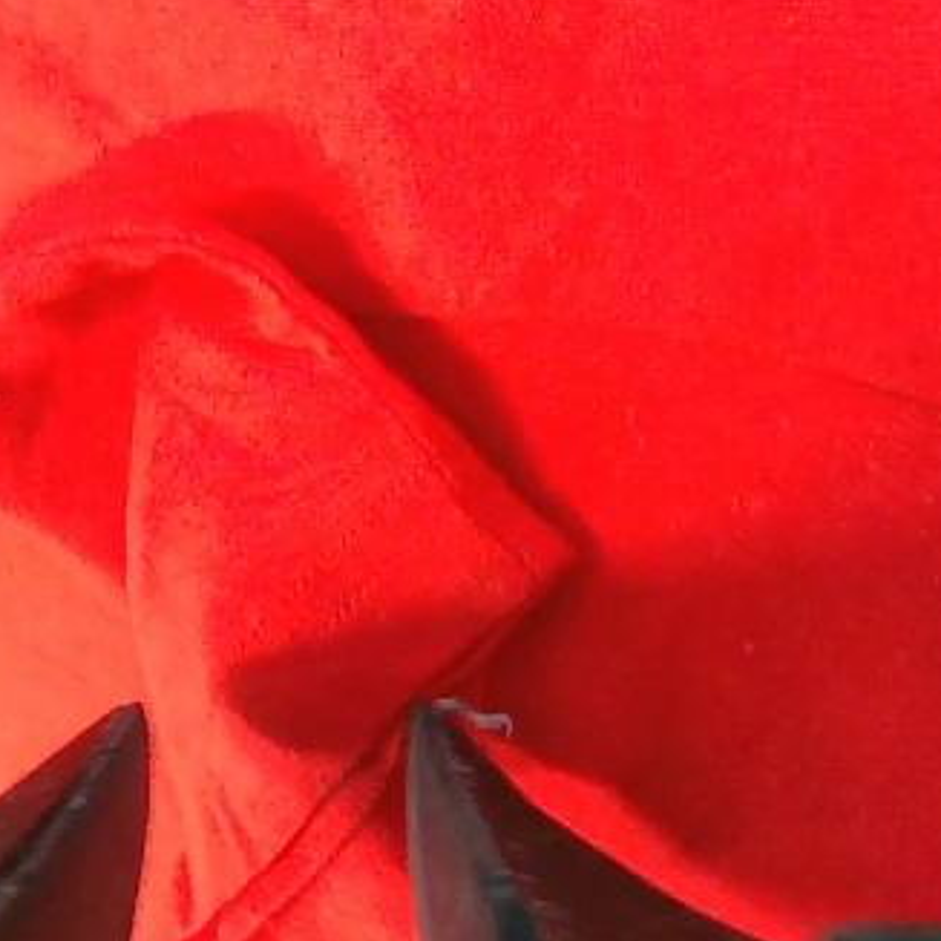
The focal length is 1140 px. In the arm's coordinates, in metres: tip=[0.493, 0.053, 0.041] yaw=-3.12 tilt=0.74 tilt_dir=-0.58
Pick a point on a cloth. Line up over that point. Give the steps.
Cloth: pixel (634, 332)
Where the gripper would land: (279, 729)
Gap right in the picture ≈ 0.036 m
Gap up in the picture ≈ 0.055 m
Picture right, in the arm's axes = (cos(yaw), sin(yaw)) = (cos(-3.12), sin(-3.12)) = (-1.000, -0.022)
Picture up, in the arm's axes = (-sin(yaw), cos(yaw)) = (0.022, -1.000)
Move = gap right * picture right + gap up * picture up = 0.036 * (-1.000, -0.022) + 0.055 * (0.022, -1.000) = (-0.035, -0.056) m
Target = tip + move = (0.493, 0.053) + (-0.035, -0.056) = (0.458, -0.003) m
Length of the move = sqrt((-0.035)^2 + (-0.056)^2) = 0.066 m
Lined up to begin with (within 0.02 m)? 0.066 >= 0.02, so no
